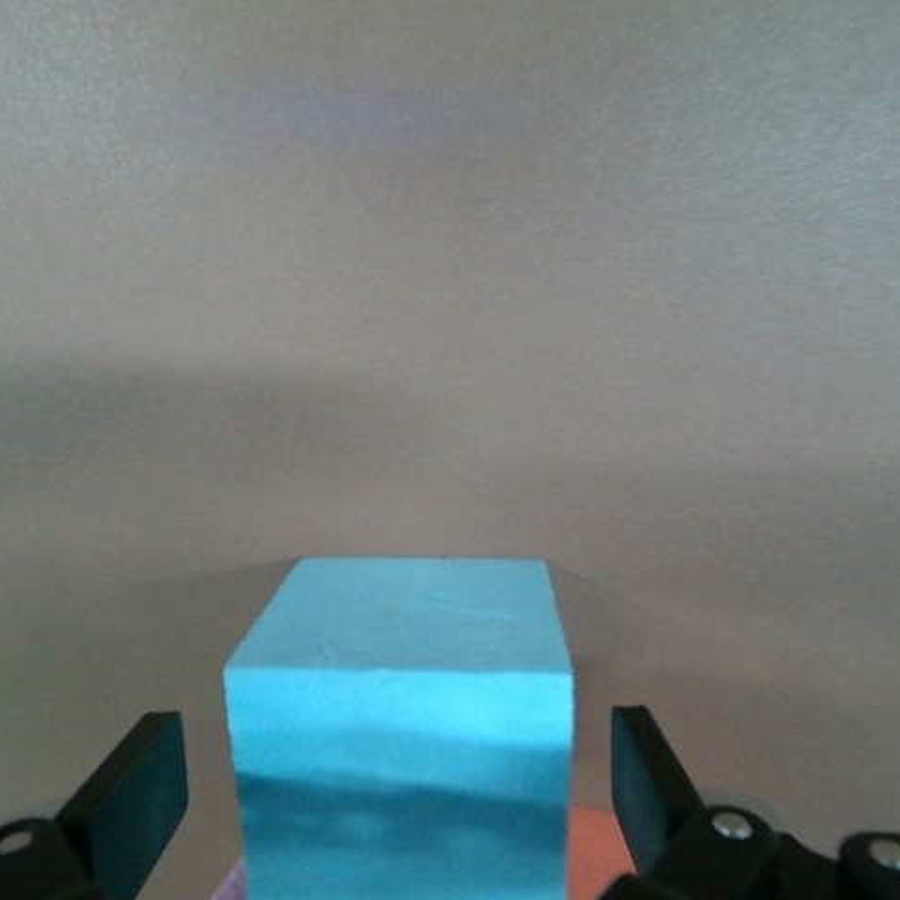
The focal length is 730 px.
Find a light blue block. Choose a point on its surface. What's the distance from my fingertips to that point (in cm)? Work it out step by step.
Where the fingertips would meet: at (401, 717), depth ≈ 16.4 cm
Light blue block: at (400, 689), depth ≈ 12.5 cm
Ahead = object depth - fingertip depth = 12.5 - 16.4 = -3.9 cm
Right of the fingertips ≈ 0.2 cm
Down from the fingertips ≈ -1.9 cm
Total distance = √(ahead² + right² + down²) = √((-3.9)² + 0.2² + (-1.9)²) = 4.3 cm
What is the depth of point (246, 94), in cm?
16.4
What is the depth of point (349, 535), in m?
0.184
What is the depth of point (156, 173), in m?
0.169
